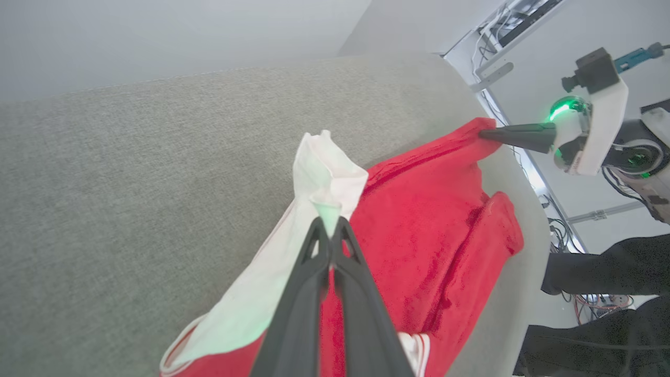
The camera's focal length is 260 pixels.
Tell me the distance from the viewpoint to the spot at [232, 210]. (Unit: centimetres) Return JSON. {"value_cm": 21}
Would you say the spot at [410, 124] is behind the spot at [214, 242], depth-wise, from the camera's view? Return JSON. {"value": true}
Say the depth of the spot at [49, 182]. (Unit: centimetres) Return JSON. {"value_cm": 16}
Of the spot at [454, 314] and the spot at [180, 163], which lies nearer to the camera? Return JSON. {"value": "spot at [180, 163]"}
